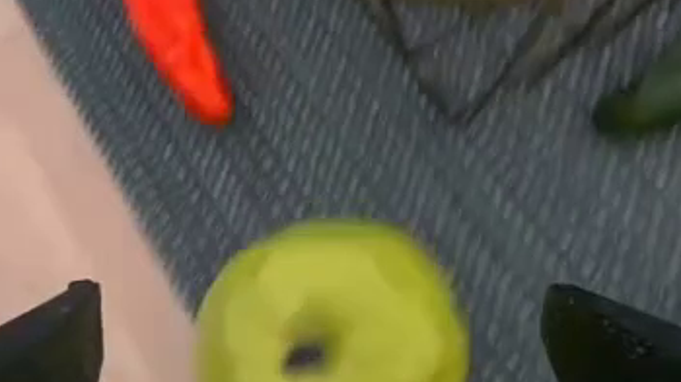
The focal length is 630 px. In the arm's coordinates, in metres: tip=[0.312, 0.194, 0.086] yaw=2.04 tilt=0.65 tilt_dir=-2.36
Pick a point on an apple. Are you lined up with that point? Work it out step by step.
Apple: pixel (333, 353)
Spot straight below the gripper: (353, 320)
Offset right in the picture: about -0.005 m
Offset up in the picture: about -0.007 m
Picture right, in the arm's axes = (cos(yaw), sin(yaw)) = (cos(2.04), sin(2.04)) = (-0.452, 0.892)
Picture up, in the arm's axes = (-sin(yaw), cos(yaw)) = (-0.892, -0.452)
Move = offset right * picture right + offset up * picture up = -0.005 * (-0.452, 0.892) + (-0.007) * (-0.892, -0.452) = (0.009, -0.001) m
Goal = tip + move = (0.312, 0.194) + (0.009, -0.001) = (0.321, 0.193) m
Distance to move = sqrt(0.009^2 + (-0.001)^2) = 0.009 m
Lined up (within 0.02 m)? 0.009 < 0.02, so yes
